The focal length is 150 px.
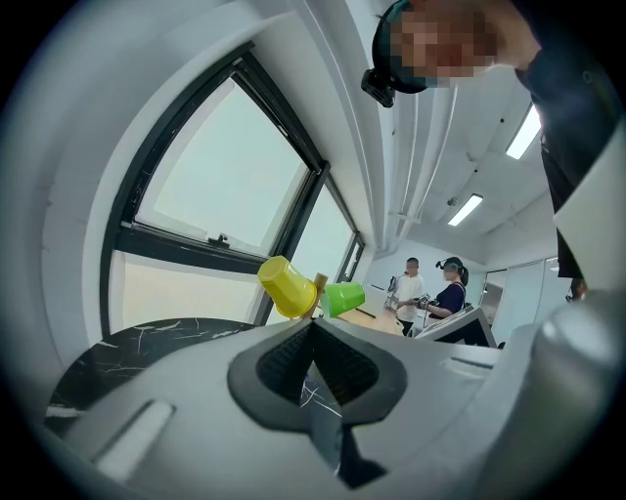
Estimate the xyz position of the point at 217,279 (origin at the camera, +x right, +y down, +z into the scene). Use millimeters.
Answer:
(-500, 179, 699)

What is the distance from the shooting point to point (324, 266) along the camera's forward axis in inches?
74.56

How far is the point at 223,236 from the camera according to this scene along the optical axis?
0.638 m

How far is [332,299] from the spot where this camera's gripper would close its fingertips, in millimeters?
141

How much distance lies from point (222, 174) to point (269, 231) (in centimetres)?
46.0

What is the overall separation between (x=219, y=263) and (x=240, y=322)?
0.975 ft

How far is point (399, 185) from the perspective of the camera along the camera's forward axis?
1.238 metres

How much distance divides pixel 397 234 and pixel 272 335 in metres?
3.115

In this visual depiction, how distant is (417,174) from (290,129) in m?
1.191

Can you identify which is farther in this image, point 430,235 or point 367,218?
point 430,235

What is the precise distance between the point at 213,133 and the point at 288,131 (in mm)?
393

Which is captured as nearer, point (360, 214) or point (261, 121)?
point (261, 121)

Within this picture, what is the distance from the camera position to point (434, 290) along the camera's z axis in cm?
316.4

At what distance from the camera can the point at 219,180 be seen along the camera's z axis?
1.903 feet

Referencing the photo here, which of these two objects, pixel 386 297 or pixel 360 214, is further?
pixel 360 214

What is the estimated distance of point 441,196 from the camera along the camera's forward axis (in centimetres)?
253.3

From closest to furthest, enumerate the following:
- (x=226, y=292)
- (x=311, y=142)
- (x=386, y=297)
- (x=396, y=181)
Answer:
(x=226, y=292) < (x=311, y=142) < (x=396, y=181) < (x=386, y=297)

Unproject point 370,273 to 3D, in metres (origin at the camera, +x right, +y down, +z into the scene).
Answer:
(1.605, 0.765, 3.886)

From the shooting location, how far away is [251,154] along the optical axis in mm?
658

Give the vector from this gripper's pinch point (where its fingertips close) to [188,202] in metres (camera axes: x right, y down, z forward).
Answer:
(-0.525, -0.237, 0.390)

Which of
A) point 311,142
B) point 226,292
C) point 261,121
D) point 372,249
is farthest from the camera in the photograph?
point 372,249

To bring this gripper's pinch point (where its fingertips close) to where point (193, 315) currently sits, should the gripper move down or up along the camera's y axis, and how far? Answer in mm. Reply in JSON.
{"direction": "down", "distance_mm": 314}

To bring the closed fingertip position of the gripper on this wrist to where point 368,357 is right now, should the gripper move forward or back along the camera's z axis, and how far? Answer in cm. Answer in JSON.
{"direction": "back", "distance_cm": 5.8}

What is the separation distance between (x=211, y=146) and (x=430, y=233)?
485.3cm

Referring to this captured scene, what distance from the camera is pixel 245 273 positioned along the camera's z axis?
85.5 cm

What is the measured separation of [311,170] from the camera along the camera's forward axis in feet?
3.263

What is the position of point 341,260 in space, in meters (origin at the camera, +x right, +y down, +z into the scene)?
(0.517, 0.242, 2.522)
